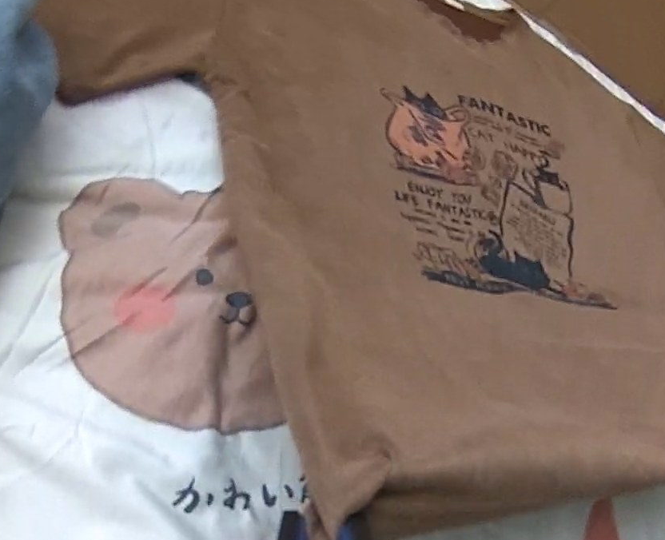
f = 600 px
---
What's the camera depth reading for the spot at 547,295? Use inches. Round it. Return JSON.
{"result_in": 18}
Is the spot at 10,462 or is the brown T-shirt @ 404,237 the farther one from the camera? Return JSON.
{"result": "brown T-shirt @ 404,237"}
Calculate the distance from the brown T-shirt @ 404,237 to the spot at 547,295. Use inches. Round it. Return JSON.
{"result_in": 5}
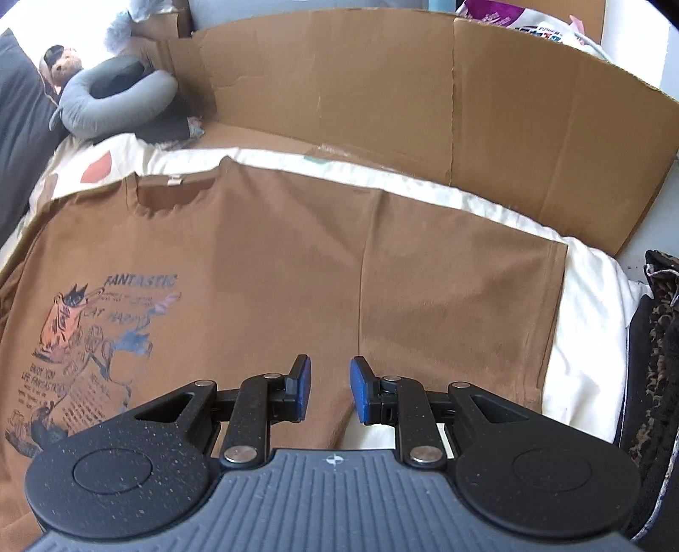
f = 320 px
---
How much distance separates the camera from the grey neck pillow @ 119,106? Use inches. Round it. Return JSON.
{"result_in": 16}
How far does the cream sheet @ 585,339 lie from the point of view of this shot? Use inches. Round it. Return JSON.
{"result_in": 8}
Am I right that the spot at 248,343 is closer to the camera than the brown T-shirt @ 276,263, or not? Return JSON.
{"result": true}
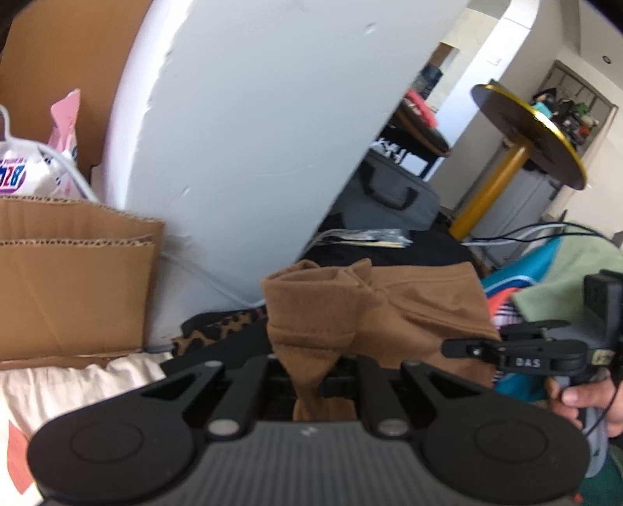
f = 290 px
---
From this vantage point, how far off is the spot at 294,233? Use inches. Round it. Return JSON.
{"result_in": 13}
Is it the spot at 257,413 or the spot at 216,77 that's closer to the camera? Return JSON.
{"result": "spot at 257,413"}
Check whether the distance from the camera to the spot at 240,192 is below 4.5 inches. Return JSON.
{"result": false}
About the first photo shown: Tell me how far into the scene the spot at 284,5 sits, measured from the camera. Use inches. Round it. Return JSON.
{"result_in": 20}
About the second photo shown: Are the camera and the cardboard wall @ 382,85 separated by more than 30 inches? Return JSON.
{"result": false}
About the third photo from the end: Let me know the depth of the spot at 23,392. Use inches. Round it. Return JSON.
{"result_in": 11}
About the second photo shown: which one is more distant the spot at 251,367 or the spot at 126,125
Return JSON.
{"result": "spot at 126,125"}
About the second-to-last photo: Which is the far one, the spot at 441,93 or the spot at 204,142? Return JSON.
{"result": "spot at 204,142"}
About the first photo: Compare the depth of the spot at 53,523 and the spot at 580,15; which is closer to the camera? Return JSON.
{"result": "spot at 53,523"}
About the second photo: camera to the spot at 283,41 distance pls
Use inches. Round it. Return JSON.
{"result_in": 14}
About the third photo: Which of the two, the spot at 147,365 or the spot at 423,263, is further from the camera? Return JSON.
{"result": "spot at 423,263"}
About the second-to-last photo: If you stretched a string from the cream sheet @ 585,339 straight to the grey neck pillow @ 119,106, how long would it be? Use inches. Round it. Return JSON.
{"result_in": 30}
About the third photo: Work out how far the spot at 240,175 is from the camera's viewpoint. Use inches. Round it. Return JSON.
{"result_in": 9}
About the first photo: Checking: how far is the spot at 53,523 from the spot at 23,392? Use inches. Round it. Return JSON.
{"result_in": 3}
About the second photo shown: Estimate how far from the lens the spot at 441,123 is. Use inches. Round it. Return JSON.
{"result_in": 12}
